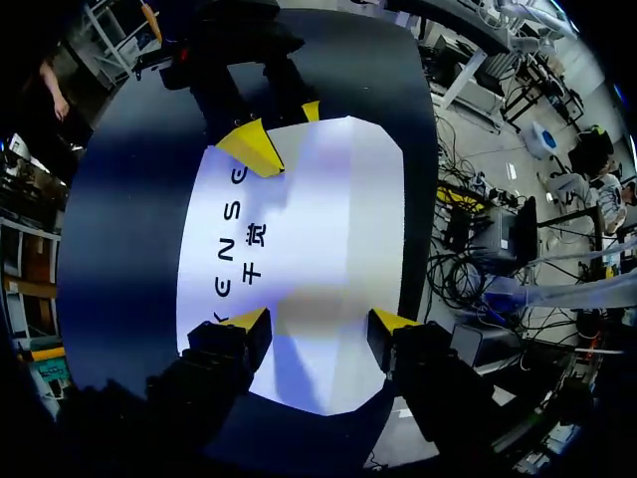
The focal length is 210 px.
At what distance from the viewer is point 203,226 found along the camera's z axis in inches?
5.86

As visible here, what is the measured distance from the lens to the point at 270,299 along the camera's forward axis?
11.2cm

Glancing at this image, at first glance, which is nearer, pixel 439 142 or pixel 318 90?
pixel 318 90

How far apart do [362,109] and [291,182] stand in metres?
0.17

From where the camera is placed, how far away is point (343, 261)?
10.3cm

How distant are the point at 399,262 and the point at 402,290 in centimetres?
7.1

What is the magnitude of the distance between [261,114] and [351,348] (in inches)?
9.86

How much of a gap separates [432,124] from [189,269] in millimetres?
322

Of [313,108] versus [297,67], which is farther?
[297,67]

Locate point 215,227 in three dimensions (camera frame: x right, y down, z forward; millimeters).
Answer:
(-78, -5, 144)

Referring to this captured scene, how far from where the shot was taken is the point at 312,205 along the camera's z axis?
12.1 centimetres

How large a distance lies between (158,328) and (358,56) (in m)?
0.47

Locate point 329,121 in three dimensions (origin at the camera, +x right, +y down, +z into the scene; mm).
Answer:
(6, -75, 126)

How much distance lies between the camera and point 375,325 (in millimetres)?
100

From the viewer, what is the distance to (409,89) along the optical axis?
0.24 meters

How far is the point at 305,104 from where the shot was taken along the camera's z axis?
0.14 m

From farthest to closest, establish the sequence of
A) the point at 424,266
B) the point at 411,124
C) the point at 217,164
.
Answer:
1. the point at 411,124
2. the point at 424,266
3. the point at 217,164

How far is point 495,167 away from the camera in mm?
1092

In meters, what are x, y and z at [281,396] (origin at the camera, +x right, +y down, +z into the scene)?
(-0.025, 0.102, 0.101)

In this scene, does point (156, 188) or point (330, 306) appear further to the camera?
point (156, 188)

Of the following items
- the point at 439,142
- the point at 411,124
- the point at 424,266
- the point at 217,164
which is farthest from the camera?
the point at 439,142

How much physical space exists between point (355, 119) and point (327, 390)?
0.17m

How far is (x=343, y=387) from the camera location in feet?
0.32
